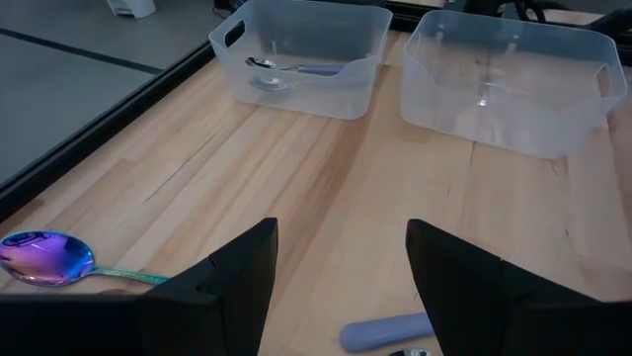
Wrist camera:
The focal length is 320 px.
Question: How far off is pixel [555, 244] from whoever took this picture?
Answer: 10 in

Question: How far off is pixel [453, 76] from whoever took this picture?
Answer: 17 in

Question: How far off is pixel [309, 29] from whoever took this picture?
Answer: 17 in

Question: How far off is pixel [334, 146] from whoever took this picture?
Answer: 13 in

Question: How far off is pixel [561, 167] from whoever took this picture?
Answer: 12 in

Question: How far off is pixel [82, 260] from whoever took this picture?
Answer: 10 in

